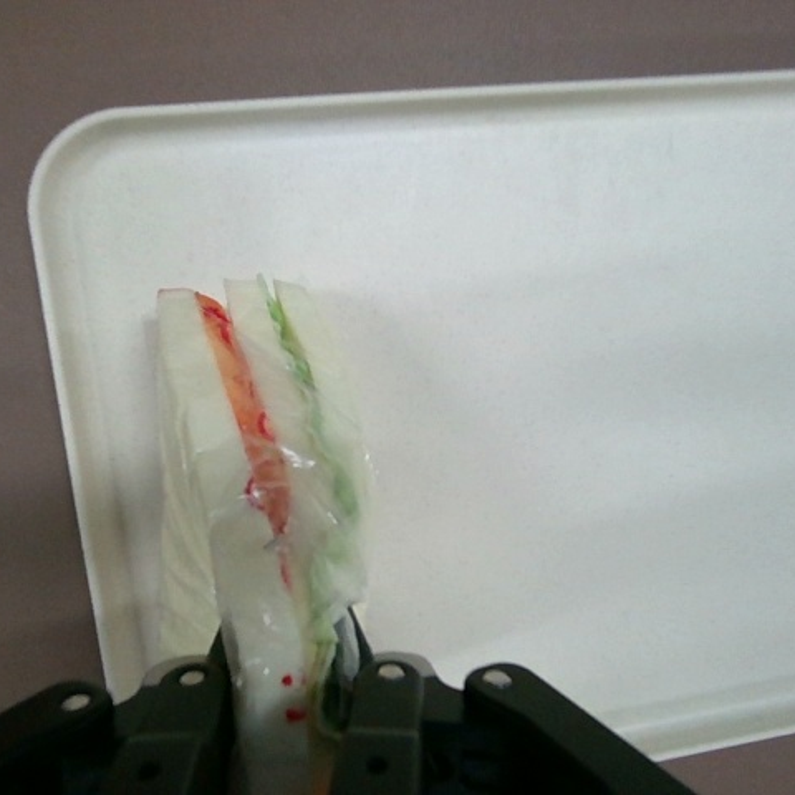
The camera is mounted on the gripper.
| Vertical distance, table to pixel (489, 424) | 0.0 in |
